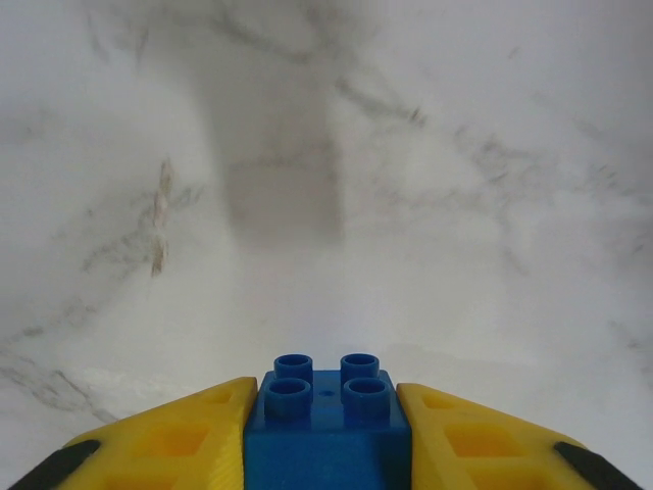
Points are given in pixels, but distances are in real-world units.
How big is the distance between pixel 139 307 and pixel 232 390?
0.055m

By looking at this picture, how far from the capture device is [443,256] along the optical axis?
12.2 centimetres

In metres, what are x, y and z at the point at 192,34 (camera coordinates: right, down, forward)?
(-0.041, -0.065, 0.121)

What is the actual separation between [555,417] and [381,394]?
8.0cm

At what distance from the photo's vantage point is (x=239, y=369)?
0.402 ft

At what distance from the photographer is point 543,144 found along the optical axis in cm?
12.1

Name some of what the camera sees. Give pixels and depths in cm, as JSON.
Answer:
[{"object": "blue lego", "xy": [327, 429], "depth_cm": 7.4}]

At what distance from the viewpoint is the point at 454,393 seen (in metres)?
0.123

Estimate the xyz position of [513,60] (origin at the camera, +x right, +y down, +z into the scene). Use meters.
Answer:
(0.057, -0.057, 0.121)

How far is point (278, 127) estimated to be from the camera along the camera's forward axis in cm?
12.1

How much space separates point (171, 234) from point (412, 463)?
0.297 feet

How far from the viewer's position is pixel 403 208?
0.399ft

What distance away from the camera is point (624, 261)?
0.401 feet

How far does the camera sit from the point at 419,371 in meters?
0.123

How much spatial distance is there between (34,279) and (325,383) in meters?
0.097
